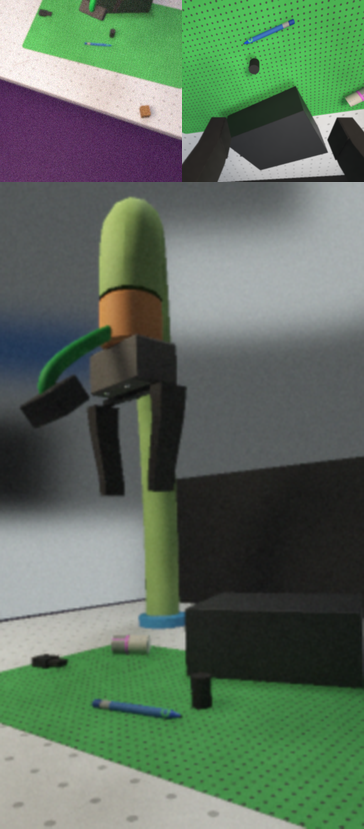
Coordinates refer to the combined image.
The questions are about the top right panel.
Query: How far to the left or right of where the gripper is pointing is the battery?
[A] 200 mm to the right
[B] 200 mm to the left
Result: A
Query: Hey, is the box within 90 mm of your fingertips right now?
[A] No
[B] Yes
Result: A
Query: How should I move, left or right, to get my gripper in line with the cap?
[A] left
[B] right
Result: A
Query: fingertips to the pen under 400 mm?
[A] No
[B] Yes
Result: B
Query: Estimate how much forward motion is left before the fingertips draw level with the battery.
[A] 402 mm
[B] 188 mm
Result: B
Query: remaining end effector advance to the cap?
[A] 96 mm
[B] 53 mm
[C] 175 mm
Result: C
